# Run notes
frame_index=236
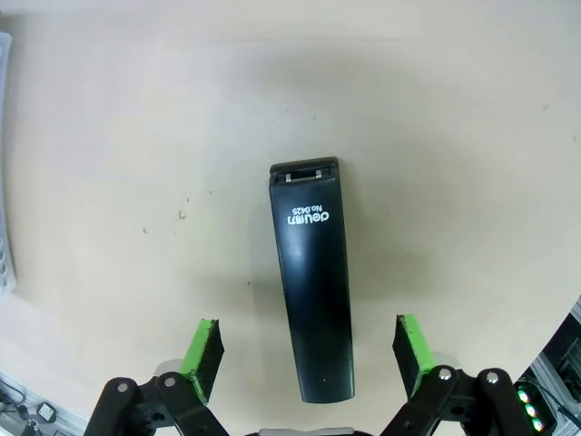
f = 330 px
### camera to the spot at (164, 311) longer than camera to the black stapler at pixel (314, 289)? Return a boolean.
True

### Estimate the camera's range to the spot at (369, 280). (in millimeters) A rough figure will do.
181 mm.

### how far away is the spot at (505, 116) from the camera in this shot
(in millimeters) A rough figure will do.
140 mm.

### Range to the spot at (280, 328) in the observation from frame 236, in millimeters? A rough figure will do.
197 mm.

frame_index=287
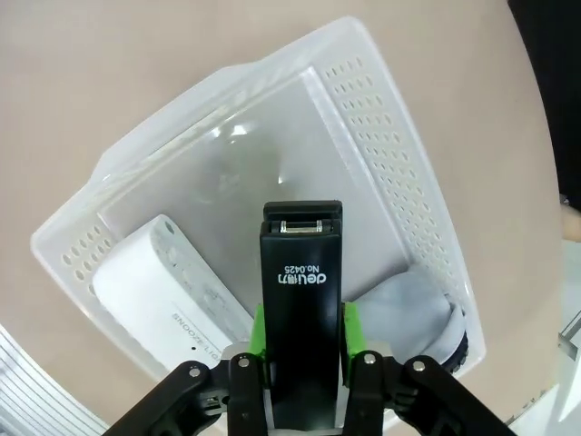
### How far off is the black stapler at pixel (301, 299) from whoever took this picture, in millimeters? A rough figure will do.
117 mm.

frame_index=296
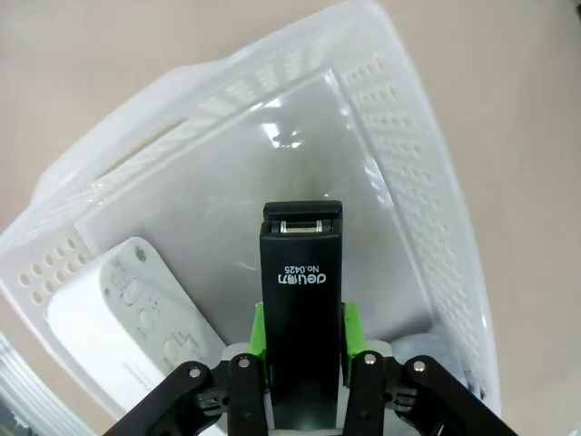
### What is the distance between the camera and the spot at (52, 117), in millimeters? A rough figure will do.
168 mm.

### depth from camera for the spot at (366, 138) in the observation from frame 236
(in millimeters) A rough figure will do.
150 mm.

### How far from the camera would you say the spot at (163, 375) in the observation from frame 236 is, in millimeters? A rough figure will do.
105 mm.

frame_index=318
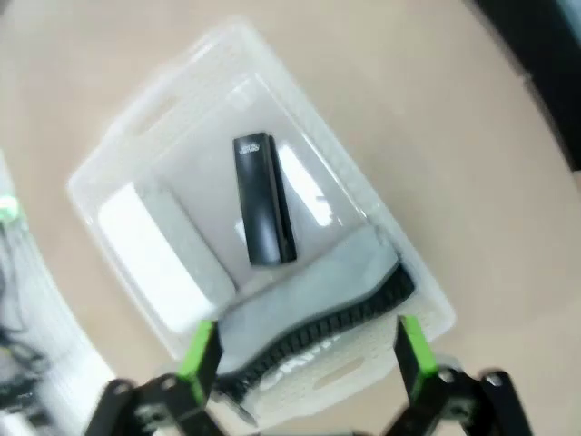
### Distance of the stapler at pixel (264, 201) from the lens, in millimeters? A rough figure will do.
266 mm.

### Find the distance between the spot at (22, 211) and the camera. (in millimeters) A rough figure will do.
361 mm.

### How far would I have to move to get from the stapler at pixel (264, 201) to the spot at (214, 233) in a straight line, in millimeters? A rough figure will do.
81 mm.

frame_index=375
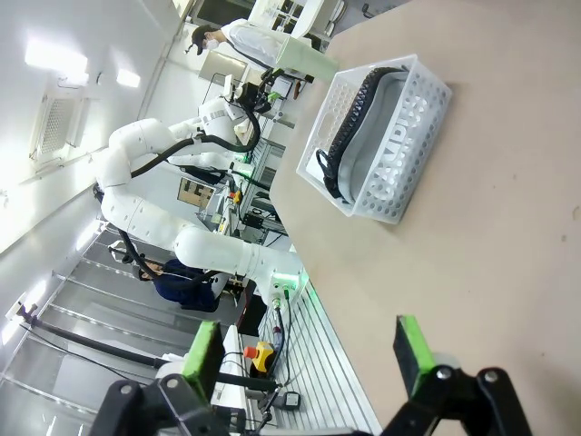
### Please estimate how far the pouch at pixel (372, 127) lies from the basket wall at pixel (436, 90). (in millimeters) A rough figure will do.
97 mm.

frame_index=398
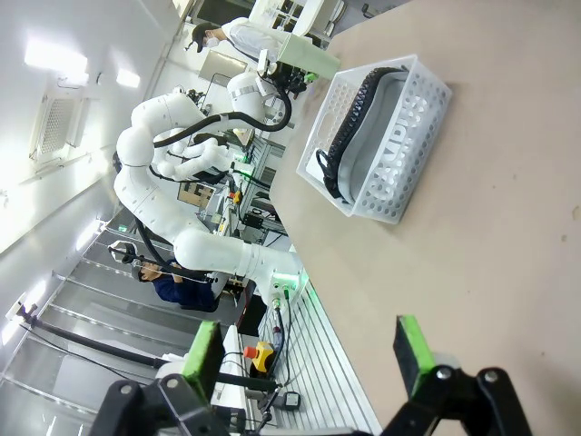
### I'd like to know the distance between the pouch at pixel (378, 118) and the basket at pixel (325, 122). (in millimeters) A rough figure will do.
230 mm.

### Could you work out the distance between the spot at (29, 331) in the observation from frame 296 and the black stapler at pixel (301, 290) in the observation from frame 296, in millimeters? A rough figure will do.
275 mm.

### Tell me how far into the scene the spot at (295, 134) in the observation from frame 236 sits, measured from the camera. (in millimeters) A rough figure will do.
151 mm.

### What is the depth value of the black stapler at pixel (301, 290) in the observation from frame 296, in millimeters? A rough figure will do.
117 mm.

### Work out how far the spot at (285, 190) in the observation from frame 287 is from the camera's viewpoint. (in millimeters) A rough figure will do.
237 mm.

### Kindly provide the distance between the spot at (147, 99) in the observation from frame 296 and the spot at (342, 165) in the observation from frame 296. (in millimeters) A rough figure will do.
114 mm.

